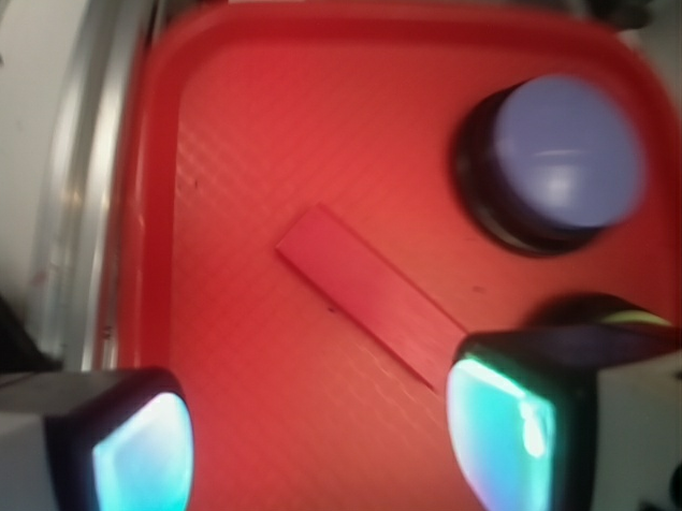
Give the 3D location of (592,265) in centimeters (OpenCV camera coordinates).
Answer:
(12.8, 0.5, 17.9)

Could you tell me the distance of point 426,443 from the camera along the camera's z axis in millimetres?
155

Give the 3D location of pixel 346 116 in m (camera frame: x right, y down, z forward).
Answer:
(0.003, -0.069, 0.177)

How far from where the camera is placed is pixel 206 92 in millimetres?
172

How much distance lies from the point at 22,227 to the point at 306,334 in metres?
0.143

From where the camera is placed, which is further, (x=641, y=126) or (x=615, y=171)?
(x=641, y=126)

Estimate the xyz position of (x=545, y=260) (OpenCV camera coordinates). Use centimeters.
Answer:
(10.1, 0.2, 17.6)

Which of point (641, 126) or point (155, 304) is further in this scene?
point (641, 126)

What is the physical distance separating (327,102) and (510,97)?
0.275ft

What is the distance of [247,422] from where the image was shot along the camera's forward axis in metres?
0.148

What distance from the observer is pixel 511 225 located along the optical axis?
0.158 meters

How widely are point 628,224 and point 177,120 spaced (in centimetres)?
24.0

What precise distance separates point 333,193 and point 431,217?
0.159 ft

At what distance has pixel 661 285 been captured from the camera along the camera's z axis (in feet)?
0.594

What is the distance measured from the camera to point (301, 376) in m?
0.153

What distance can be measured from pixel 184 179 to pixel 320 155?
66 mm

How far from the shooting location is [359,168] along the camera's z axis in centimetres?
17.3

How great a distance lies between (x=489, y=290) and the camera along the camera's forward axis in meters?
0.170

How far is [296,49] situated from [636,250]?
20.7 cm

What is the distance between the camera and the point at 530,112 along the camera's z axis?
0.147 metres
